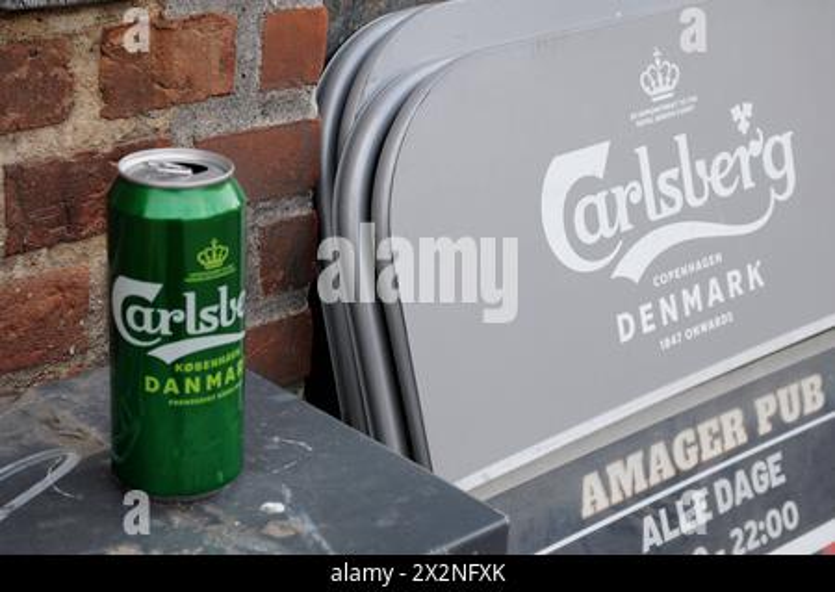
Using depth, how far is the carlsberg beer can seen at (175, 323) from the can lid seen at (177, 167)? Use a full sentence.
=> As the crow flies, the carlsberg beer can seen at (175, 323) to the can lid seen at (177, 167) is 8.0 centimetres.
How big is the depth gap between the red brick seen at (167, 65) and the carlsberg beer can seen at (175, 323)? Use a full sentence.
=> With the carlsberg beer can seen at (175, 323) set to zero depth, the red brick seen at (167, 65) sits at 16.7 centimetres.
The point at (190, 12) is how far from the camera? Use a full sentence.
=> From where the picture was taken, the point at (190, 12) is about 118.9 centimetres away.
Distance from the point at (60, 498) to the red brick seen at (167, 65)? Use a full sentence.
=> A string stretched from the red brick seen at (167, 65) to the point at (60, 498) would measure 26.5 centimetres.
what depth is the can lid seen at (177, 167) at
Use a full sentence.
=> The range from the camera to the can lid seen at (177, 167) is 104.7 centimetres.
